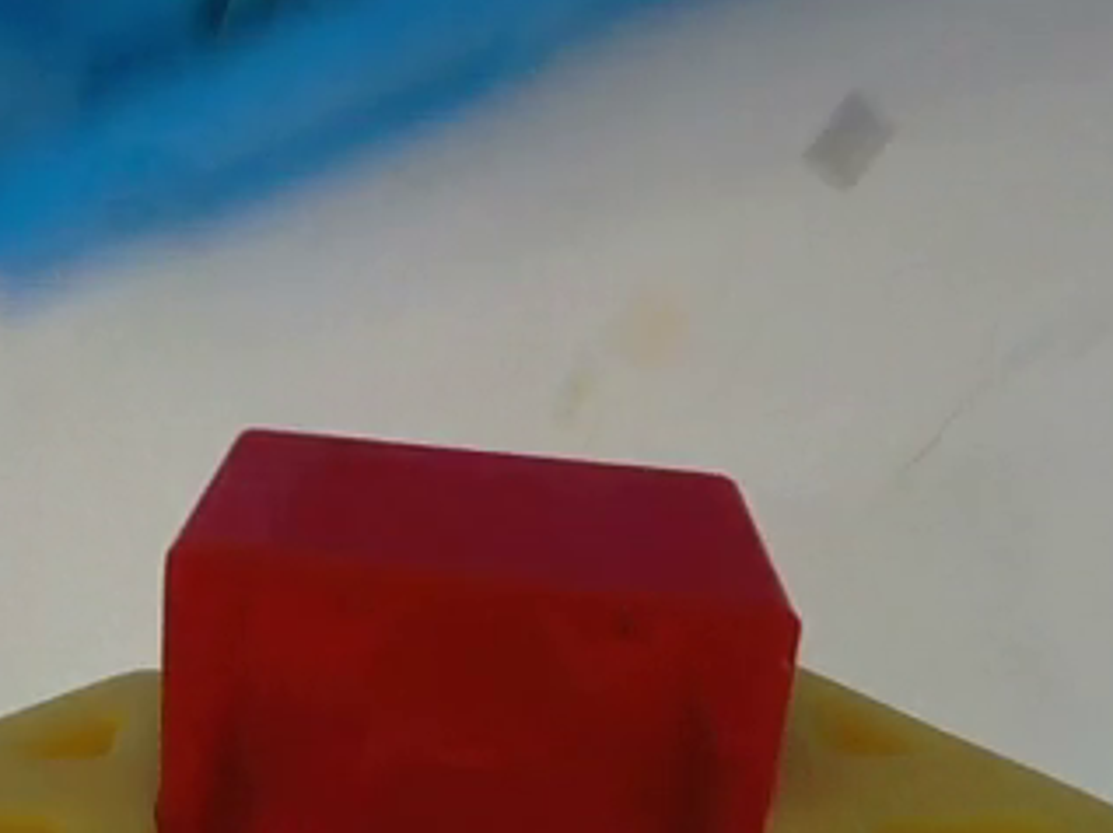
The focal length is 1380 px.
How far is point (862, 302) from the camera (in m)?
0.24
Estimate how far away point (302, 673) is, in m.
0.07
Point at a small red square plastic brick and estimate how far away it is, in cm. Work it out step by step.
Location: (481, 684)
Opposite edges: (167, 761), (772, 782)
Apparent size = sqrt((772 - 167)**2 + (782 - 761)**2) = 605 px
Real size ~ 2.9 cm
Distance from the camera = focal length * real size / apparent size = 1380 * 2.9 / 605 = 6.6 cm
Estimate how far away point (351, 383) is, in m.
0.27
